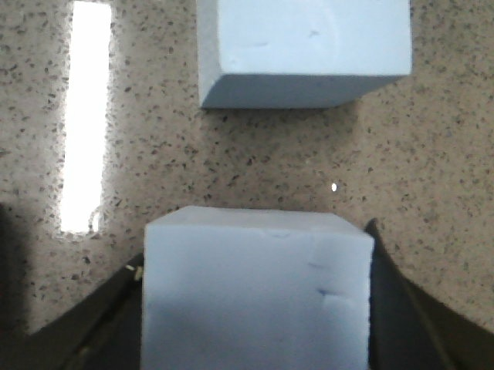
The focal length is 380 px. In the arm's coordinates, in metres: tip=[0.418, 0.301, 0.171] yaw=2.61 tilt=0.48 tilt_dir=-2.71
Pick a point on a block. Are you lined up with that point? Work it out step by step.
Block: at (251, 289)
Going straight down, the gripper lands at: (254, 280)
Offset right in the picture ≈ -0.006 m
Offset up in the picture ≈ 0.003 m
Picture right, in the arm's axes = (cos(yaw), sin(yaw)) = (cos(2.61), sin(2.61)) = (-0.862, 0.507)
Picture up, in the arm's axes = (-sin(yaw), cos(yaw)) = (-0.507, -0.862)
Move = offset right × picture right + offset up × picture up = -0.006 × (-0.862, 0.507) + 0.003 × (-0.507, -0.862) = (0.004, -0.006) m
New position = tip + move = (0.418, 0.301) + (0.004, -0.006) = (0.422, 0.295) m
Length of the move = √(0.004² + (-0.006)²) = 0.007 m
Lined up (within 0.02 m)? 0.007 < 0.02, so yes
